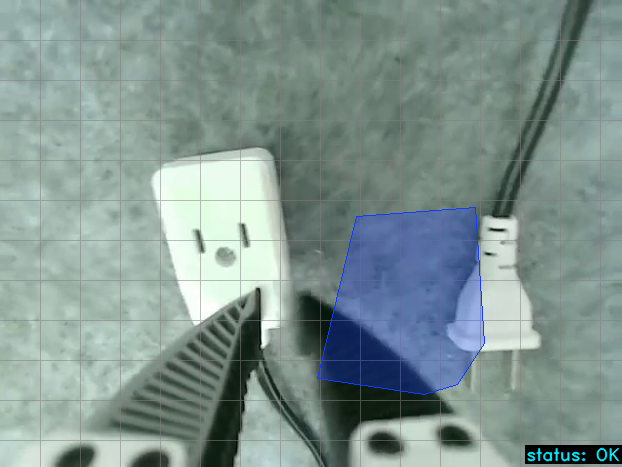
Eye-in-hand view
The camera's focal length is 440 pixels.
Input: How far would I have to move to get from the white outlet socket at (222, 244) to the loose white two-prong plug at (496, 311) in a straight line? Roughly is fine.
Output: 0.08 metres.
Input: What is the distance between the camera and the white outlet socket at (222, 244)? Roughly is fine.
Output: 0.12 metres.
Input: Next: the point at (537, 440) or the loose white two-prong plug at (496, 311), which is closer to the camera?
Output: The loose white two-prong plug at (496, 311).
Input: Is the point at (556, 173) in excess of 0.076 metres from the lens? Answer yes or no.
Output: Yes.
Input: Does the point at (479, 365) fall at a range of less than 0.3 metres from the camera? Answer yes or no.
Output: Yes.
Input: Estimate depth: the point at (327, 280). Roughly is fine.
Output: 0.14 metres.
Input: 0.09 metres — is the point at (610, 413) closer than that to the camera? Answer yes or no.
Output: No.
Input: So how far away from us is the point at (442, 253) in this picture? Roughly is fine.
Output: 0.13 metres.
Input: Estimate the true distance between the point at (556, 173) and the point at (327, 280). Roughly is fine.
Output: 0.07 metres.
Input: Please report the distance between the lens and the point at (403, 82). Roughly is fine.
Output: 0.12 metres.
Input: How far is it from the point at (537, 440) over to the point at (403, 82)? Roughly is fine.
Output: 0.13 metres.
